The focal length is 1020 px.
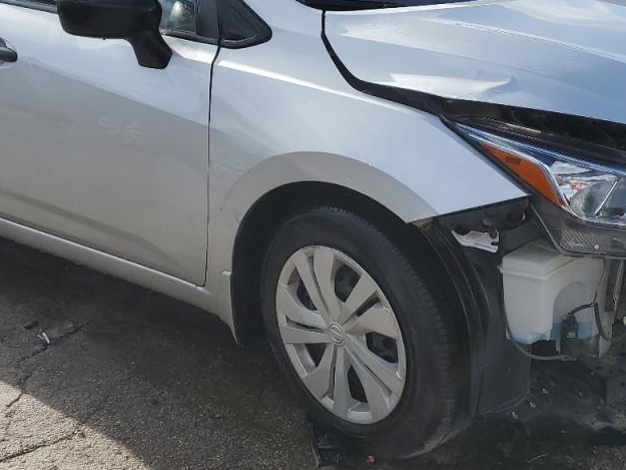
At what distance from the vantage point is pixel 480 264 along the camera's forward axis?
2493 mm

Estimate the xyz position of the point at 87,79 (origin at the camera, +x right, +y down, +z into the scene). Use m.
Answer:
(-0.71, -0.49, 3.15)

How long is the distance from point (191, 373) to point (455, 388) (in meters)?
1.12

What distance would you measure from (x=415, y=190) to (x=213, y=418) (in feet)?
3.58

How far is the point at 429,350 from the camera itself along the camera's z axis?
257cm

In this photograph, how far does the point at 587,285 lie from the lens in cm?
252

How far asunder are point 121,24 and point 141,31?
0.27ft

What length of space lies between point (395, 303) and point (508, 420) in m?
0.49

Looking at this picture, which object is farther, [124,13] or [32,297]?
[32,297]

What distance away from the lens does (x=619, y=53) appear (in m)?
2.66

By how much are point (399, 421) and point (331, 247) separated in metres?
0.49

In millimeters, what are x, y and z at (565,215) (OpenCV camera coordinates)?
(577, -46, 2376)

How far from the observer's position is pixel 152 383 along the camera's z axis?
3352mm

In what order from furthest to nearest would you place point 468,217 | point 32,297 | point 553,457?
point 32,297, point 553,457, point 468,217

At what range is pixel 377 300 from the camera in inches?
105

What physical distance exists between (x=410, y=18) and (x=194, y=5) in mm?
642

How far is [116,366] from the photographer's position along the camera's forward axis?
11.4ft

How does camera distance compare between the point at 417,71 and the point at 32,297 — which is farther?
the point at 32,297

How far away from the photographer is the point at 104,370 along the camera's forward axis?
344cm

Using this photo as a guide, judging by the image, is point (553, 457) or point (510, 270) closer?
point (510, 270)

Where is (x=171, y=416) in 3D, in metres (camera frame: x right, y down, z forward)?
(-0.43, 0.55, 3.16)

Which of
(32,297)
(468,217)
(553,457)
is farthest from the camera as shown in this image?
(32,297)

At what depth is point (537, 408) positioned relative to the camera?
2618mm
